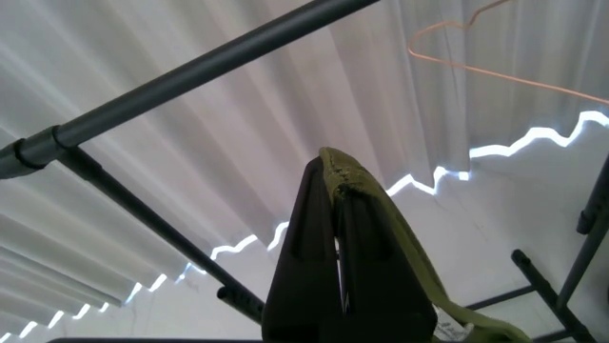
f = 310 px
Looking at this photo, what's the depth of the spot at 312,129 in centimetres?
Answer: 117.3cm.
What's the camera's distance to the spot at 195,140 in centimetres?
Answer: 112.0cm.
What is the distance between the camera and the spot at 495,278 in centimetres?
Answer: 108.0cm.
